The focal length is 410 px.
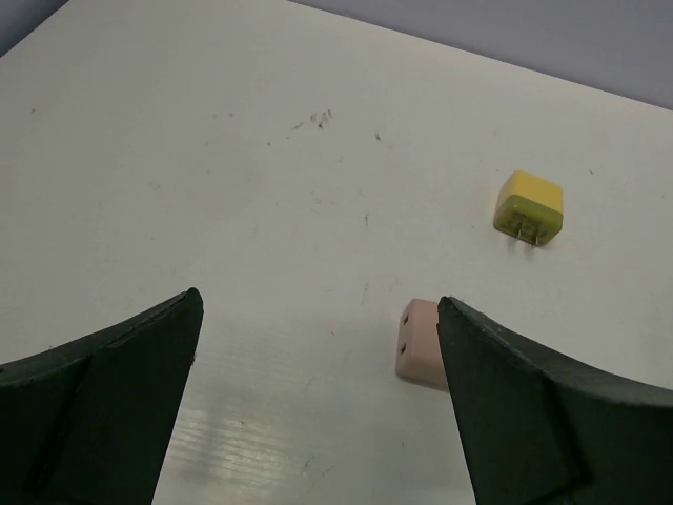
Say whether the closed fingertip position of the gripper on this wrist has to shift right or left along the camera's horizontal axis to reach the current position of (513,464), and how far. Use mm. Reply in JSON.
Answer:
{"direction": "right", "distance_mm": 43}

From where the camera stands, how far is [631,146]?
398mm

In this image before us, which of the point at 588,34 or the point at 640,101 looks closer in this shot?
the point at 588,34

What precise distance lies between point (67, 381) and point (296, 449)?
0.478ft

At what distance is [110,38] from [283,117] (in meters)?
0.166

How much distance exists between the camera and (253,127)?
316 millimetres

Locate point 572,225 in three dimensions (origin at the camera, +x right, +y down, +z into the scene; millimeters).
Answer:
(187, -23, 322)

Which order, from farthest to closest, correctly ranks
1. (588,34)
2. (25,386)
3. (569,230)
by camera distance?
(588,34)
(569,230)
(25,386)

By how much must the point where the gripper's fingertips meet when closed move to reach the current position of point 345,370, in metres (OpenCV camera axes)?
(0.012, 0.046, 0.077)

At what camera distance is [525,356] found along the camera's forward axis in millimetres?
90

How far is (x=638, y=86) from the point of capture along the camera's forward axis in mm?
441

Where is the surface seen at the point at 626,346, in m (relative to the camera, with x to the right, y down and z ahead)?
(0.192, 0.060, 0.269)

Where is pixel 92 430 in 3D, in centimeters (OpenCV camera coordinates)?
(-5.0, 3.6, 8.4)

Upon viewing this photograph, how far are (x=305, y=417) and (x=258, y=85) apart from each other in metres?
0.267

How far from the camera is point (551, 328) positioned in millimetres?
266

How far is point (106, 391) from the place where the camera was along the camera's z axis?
90 millimetres

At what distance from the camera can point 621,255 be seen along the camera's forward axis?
12.38 inches

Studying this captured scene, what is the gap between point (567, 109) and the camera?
1.354 ft

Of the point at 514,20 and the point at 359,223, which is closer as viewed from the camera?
the point at 359,223

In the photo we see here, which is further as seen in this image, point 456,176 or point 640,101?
point 640,101

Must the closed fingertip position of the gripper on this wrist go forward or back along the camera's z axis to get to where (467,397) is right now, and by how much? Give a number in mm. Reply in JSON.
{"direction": "back", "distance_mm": 35}

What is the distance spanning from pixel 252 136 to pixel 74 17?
0.665 ft

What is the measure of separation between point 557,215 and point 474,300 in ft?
0.294

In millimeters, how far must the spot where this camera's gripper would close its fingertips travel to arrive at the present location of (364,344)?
96

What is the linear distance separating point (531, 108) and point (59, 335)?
42.7cm

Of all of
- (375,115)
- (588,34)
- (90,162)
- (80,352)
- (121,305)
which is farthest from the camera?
(588,34)

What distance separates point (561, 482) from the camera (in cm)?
6.8
